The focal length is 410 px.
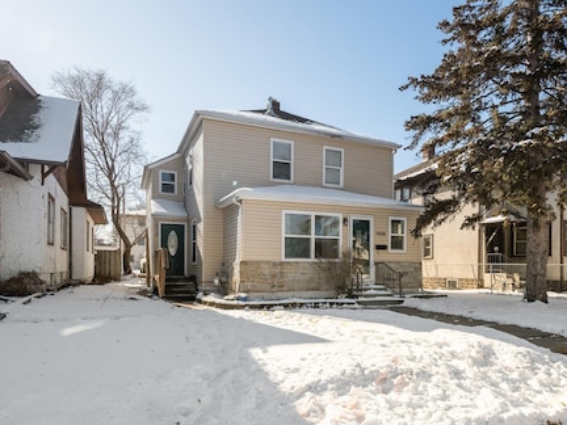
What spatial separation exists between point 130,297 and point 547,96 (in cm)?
1313

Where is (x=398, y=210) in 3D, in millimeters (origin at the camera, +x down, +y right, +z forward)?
(-56, 3937, 13579)

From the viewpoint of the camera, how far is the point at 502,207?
39.0 feet

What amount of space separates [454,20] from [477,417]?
35.9 feet

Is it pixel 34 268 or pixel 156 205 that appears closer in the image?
pixel 34 268

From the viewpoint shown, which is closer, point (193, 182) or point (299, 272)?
point (299, 272)

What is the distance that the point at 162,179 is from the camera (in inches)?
715

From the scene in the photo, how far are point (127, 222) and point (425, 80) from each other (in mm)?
58731

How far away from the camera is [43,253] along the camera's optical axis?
12.1 metres

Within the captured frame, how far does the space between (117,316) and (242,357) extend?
161 inches

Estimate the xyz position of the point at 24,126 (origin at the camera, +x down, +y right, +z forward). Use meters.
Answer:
(-2.54, -7.65, 12.78)

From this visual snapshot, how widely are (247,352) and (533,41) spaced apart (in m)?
10.3

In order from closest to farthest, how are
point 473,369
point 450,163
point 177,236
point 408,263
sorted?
point 473,369 → point 450,163 → point 408,263 → point 177,236

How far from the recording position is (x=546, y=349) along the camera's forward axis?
6015 millimetres

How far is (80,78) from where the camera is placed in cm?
2708

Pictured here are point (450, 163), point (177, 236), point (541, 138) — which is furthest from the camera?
point (177, 236)

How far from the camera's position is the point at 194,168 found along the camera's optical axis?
1551cm

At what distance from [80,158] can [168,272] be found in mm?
6149

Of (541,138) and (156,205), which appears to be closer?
(541,138)

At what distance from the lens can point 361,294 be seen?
11909 mm

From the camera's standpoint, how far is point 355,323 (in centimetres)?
796

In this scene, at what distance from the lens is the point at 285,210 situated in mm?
12393

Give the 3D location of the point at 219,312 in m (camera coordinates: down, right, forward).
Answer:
(2.37, -1.47, 9.63)
